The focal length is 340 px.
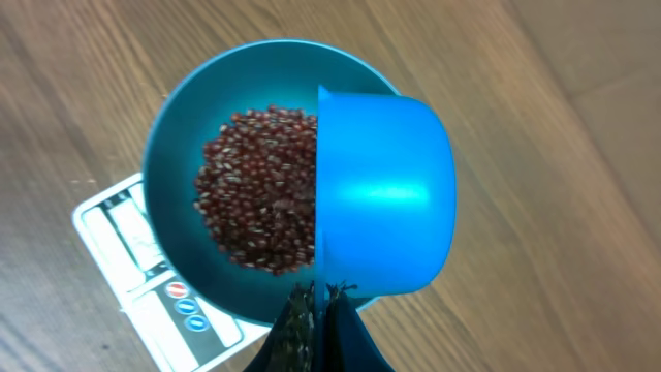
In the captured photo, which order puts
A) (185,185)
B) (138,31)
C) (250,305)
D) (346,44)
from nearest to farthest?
(250,305), (185,185), (138,31), (346,44)

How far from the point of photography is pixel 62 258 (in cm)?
24.9

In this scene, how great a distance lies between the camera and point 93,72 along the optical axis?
10.58 inches

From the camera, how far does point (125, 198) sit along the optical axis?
24.8 cm

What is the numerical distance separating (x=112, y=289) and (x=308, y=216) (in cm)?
16.2

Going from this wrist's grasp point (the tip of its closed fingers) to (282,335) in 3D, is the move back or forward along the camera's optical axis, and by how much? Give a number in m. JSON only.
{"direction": "back", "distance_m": 0.029}

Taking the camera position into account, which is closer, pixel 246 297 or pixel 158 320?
pixel 246 297

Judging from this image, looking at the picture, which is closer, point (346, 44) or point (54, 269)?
point (54, 269)

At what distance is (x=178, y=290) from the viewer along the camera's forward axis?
0.248 metres

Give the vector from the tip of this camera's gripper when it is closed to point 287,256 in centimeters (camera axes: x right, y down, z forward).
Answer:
(-2.8, 1.7, 14.5)

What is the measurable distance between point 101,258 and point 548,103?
1.507 ft

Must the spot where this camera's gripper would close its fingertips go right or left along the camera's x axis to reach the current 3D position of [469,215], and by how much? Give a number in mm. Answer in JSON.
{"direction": "right", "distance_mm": 142}

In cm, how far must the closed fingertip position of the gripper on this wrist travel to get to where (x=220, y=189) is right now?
15.6

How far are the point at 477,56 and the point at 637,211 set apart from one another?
0.261 m

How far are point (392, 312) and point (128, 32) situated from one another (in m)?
0.333

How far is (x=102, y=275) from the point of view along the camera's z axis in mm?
253

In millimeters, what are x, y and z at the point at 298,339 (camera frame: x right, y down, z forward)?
(-6, 30, 65)

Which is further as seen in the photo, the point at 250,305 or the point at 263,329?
the point at 263,329

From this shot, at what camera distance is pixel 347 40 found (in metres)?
0.326

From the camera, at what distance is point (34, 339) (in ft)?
0.784

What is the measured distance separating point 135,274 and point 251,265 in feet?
0.292

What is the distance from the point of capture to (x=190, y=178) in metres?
0.227

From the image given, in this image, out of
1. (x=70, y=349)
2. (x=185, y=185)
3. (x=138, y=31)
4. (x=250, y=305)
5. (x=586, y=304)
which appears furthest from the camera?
(x=586, y=304)

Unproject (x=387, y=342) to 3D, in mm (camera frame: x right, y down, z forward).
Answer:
(54, 141, 298)

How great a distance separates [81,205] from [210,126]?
0.115m

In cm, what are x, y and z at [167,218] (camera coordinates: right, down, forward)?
(-9.2, 2.0, 19.2)

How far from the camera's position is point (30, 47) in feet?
0.856
